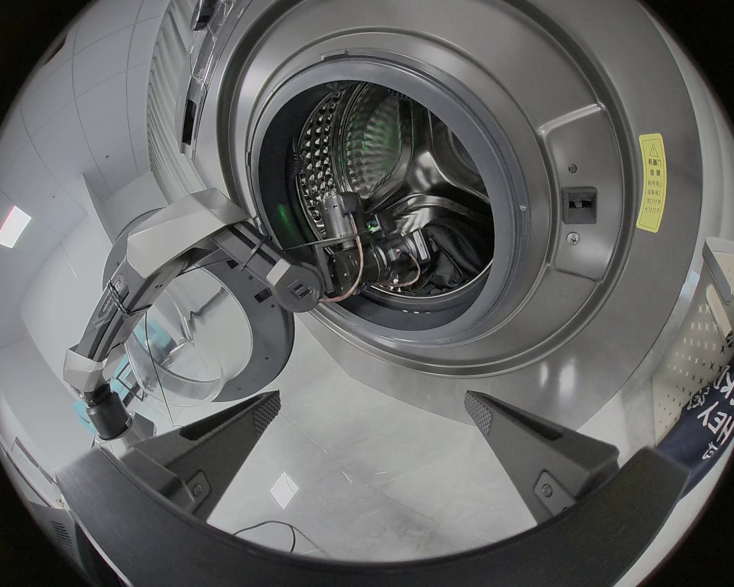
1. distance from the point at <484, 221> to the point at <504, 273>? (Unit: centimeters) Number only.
29.4
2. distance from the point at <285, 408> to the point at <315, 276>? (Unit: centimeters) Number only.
66.7
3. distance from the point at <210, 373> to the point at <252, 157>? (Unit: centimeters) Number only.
43.9
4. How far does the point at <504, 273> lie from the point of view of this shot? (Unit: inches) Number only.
5.1
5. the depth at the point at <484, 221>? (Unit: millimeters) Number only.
354
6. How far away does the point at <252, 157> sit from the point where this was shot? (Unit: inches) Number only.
7.2
